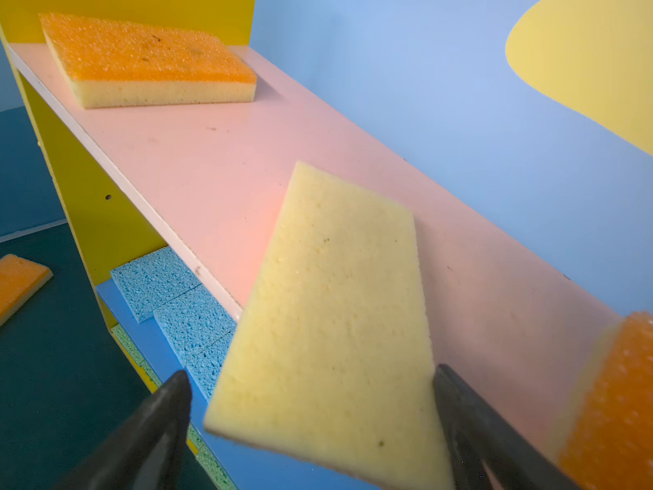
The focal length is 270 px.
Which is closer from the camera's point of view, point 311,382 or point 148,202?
point 311,382

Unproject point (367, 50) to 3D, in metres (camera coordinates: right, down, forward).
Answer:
(0.049, -0.222, 0.325)

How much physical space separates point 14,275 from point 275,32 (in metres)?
0.55

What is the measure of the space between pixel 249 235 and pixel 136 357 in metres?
0.40

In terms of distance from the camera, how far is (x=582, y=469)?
12.4 cm

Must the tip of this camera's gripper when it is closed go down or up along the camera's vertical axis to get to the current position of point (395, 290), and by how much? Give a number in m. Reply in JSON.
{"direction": "up", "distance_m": 0.027}

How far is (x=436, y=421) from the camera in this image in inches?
3.52

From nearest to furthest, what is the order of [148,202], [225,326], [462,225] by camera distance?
1. [148,202]
2. [462,225]
3. [225,326]

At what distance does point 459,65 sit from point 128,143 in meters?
0.30

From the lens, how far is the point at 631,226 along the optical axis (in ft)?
0.83

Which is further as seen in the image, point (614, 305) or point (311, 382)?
point (614, 305)

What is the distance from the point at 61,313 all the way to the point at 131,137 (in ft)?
1.51

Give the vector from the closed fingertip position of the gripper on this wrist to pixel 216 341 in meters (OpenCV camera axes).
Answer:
(-0.127, 0.066, 0.239)

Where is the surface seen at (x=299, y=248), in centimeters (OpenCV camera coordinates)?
(-1.1, 0.1, 11.1)

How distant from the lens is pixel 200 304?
0.35 meters

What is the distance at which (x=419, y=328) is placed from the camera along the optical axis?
0.351ft

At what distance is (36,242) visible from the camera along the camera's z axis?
0.47 metres

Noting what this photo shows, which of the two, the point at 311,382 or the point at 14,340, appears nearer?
the point at 311,382

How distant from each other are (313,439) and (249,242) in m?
0.08

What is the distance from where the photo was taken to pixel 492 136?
0.934 ft

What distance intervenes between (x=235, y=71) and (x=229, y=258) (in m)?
0.14

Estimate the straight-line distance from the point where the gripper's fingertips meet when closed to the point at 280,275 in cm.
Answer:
3.5

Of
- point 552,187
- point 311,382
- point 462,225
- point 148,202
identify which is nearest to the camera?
point 311,382

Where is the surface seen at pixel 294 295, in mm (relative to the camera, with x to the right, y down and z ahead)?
(-11, 16, 97)

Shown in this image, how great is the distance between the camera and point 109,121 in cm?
14.0

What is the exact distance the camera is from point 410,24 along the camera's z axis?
288 millimetres

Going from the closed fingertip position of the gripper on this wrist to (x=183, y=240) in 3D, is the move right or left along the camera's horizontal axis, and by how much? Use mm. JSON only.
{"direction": "left", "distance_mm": 55}
